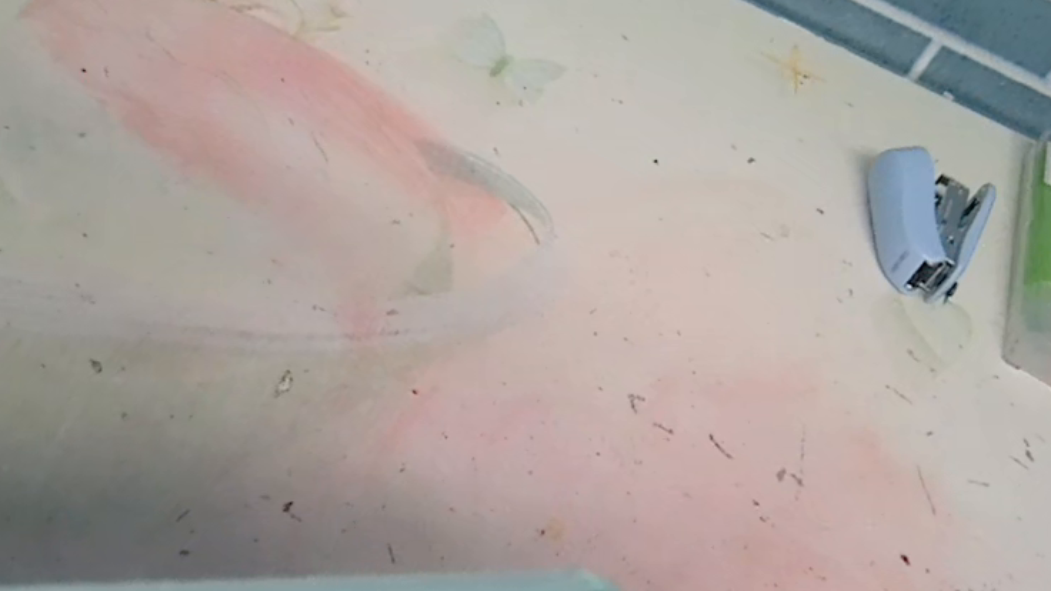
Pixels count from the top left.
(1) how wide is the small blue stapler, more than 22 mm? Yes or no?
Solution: yes
